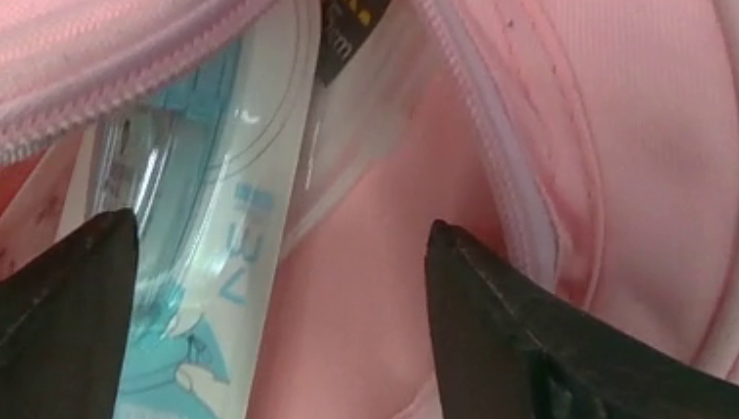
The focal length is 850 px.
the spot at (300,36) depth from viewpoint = 18.3cm
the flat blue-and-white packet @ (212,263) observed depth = 19.2cm
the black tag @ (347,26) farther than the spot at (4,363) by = 9.8cm
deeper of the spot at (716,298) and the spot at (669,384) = the spot at (716,298)
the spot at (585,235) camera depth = 15.0cm
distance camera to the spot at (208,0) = 11.3cm
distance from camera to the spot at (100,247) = 12.7cm
